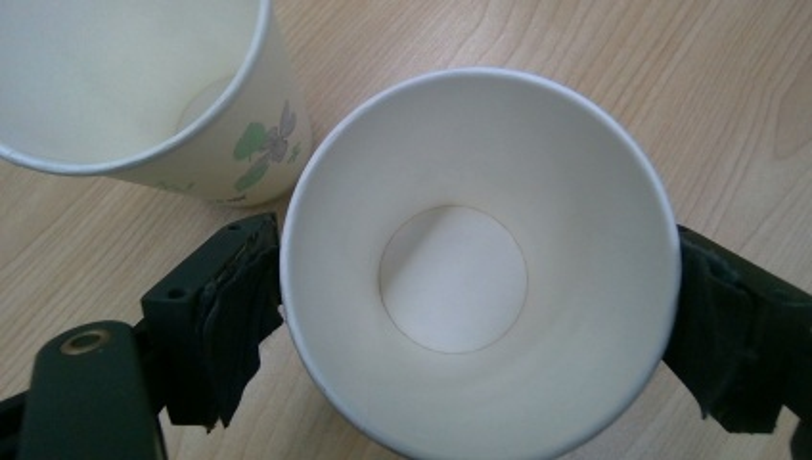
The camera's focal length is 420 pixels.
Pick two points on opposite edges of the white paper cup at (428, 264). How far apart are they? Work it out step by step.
Physical size ≈ 6.9 cm
Opposite edges: (282, 264), (678, 264)
Size in pixels = 678 − 282 = 396 px
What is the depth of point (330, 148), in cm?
7.8
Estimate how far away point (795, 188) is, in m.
0.157
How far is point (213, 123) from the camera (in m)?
0.083
